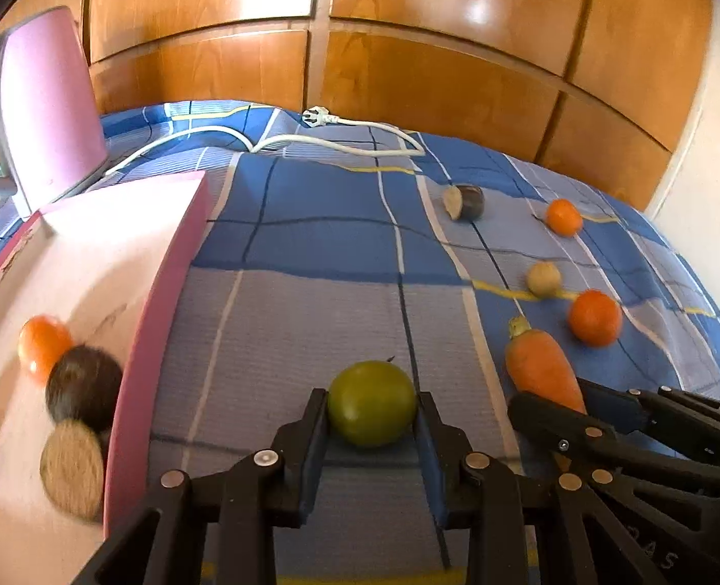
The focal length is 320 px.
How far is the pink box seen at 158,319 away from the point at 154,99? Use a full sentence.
The Euclidean distance from the pink box seen at 158,319 to the point at 154,99 measures 43.7 cm.
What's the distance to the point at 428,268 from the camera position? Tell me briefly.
The point at 428,268 sits 19.7 cm from the camera.
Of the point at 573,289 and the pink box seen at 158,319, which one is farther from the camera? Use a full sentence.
Of the pink box seen at 158,319 and the point at 573,289, the one with the larger depth is the point at 573,289.
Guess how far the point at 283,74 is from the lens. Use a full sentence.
The distance between the lens and the point at 283,74 is 35.1 cm.
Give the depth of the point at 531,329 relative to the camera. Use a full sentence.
Seen from the camera, the point at 531,329 lies at a depth of 14.1 cm.
